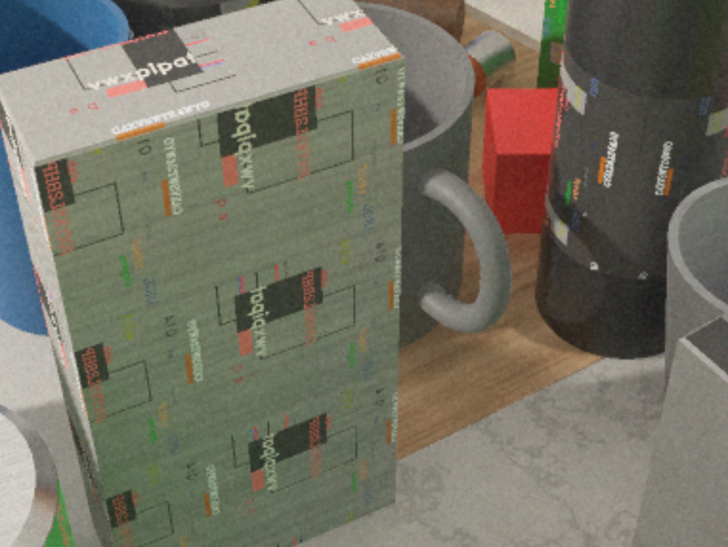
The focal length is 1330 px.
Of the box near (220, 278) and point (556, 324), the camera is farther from point (556, 324).
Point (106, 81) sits 300 millimetres from the camera.
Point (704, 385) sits 255 millimetres from the camera.
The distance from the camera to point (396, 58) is 307 millimetres.
